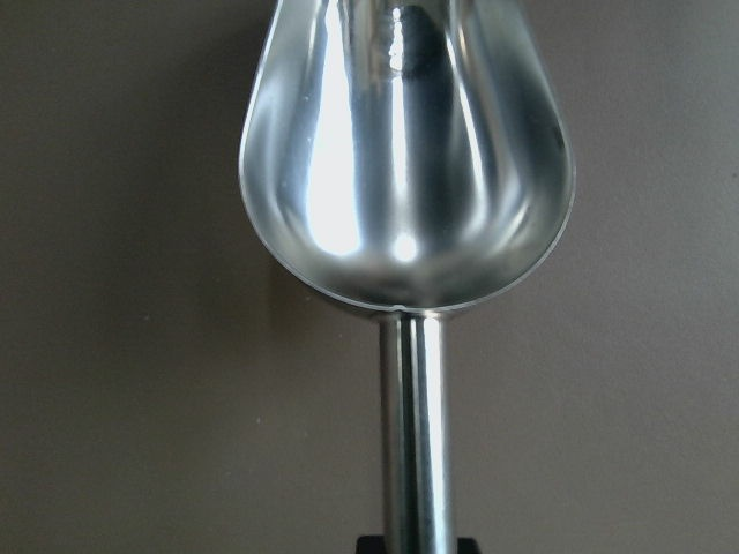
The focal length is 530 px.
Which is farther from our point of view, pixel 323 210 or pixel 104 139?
pixel 104 139

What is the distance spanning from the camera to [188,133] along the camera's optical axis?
0.714ft

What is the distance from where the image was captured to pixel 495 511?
217 millimetres

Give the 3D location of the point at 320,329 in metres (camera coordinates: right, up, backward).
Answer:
(-0.021, -0.022, -0.217)

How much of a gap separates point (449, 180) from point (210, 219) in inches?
4.47

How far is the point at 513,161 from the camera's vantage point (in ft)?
0.482

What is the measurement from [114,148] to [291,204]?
4.57 inches

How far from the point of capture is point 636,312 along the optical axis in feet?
0.713

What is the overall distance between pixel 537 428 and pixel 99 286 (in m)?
0.187

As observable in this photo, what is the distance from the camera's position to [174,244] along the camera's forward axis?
0.713 feet

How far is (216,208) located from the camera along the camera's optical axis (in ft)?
0.713

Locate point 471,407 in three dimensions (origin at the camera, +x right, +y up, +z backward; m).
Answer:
(0.041, -0.054, -0.217)

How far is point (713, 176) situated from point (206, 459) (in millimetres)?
237

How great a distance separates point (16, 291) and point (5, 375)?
0.035 m

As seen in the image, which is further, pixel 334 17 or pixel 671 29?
pixel 671 29

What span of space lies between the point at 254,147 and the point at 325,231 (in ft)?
0.100

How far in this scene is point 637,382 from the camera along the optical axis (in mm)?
217

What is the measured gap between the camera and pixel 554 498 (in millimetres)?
217

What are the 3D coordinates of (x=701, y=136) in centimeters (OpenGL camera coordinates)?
(13.5, 5.7, -21.7)

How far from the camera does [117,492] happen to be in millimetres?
217
